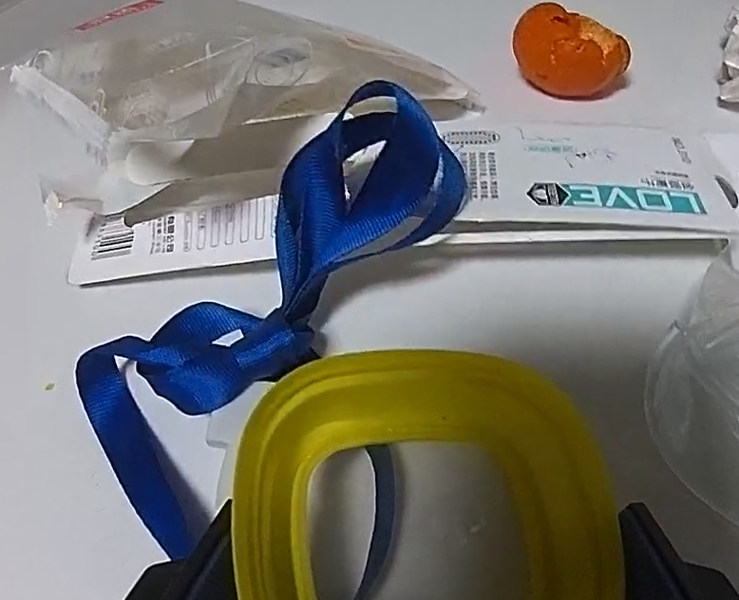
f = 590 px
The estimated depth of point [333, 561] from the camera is 119mm.
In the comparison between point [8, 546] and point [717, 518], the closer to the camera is point [717, 518].
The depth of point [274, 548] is 102mm.
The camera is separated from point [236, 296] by 169mm.
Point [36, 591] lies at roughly 121mm from the camera.
